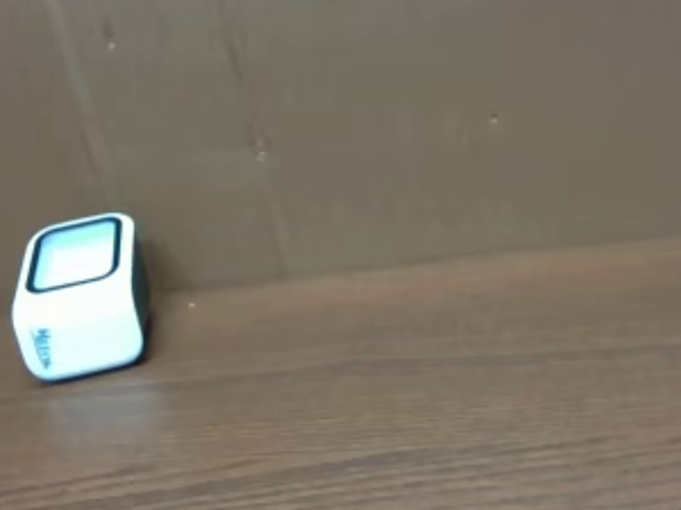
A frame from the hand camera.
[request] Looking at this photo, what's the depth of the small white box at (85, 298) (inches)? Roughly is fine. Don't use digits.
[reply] Twenty-one inches
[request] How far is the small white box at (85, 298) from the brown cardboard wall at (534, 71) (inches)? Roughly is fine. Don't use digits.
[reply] Fifteen inches
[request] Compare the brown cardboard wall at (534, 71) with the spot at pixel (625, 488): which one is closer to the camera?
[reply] The spot at pixel (625, 488)
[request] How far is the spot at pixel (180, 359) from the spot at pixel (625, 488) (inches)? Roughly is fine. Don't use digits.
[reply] Thirteen inches
